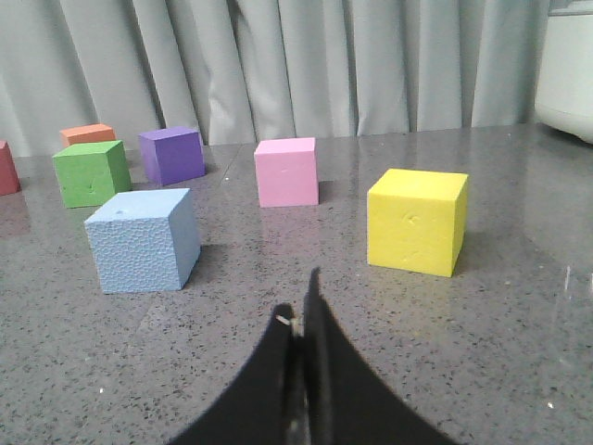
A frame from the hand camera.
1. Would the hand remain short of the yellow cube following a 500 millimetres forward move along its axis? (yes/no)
no
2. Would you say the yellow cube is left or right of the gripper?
right
